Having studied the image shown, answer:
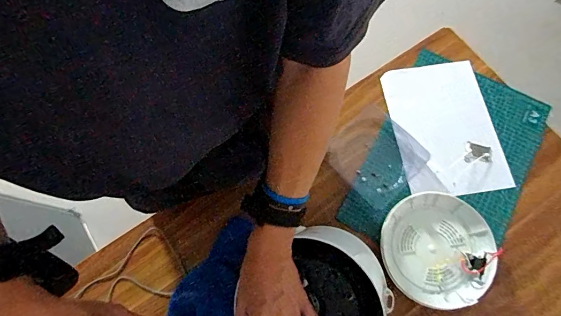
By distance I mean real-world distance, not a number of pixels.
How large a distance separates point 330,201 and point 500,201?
335mm

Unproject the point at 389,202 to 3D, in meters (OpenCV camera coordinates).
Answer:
(0.215, 0.087, 0.701)

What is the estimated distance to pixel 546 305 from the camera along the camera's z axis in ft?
2.181

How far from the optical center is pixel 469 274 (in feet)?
2.139

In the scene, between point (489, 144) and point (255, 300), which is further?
point (489, 144)

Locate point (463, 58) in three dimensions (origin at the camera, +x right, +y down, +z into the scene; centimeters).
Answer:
(42.4, -23.0, 81.9)

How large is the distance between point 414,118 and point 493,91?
0.609 ft

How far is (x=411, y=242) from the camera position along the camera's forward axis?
2.229ft

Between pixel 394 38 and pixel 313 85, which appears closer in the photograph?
pixel 313 85

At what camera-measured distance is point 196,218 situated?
0.667 meters

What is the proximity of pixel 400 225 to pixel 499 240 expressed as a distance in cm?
17.5

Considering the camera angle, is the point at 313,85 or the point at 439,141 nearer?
the point at 313,85

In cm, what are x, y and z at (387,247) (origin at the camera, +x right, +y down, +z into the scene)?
(20.1, 16.7, 67.1)

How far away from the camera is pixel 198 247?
65.1 centimetres

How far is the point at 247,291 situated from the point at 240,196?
0.666 feet

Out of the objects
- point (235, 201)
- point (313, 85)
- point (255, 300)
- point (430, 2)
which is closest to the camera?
point (313, 85)

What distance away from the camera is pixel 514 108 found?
2.503ft

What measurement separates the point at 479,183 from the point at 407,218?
0.534ft

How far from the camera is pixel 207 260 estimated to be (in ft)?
2.091

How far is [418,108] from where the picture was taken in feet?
2.561

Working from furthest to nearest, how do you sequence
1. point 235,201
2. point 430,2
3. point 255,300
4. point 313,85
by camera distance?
point 430,2, point 235,201, point 255,300, point 313,85

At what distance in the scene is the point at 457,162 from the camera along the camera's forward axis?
73.2 cm

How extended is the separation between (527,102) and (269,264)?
0.672m
